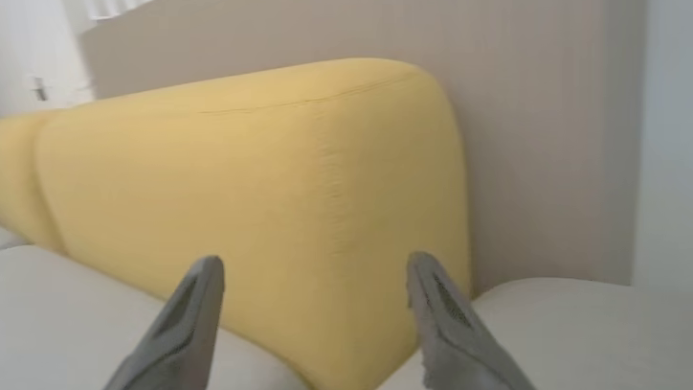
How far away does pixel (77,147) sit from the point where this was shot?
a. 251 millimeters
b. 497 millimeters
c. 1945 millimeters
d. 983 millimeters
d
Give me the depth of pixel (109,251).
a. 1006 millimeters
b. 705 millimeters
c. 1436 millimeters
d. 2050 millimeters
a
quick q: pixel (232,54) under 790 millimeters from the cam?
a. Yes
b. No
b
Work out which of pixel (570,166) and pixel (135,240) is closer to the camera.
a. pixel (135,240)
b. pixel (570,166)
b
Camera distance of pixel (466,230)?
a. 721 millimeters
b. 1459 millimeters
a
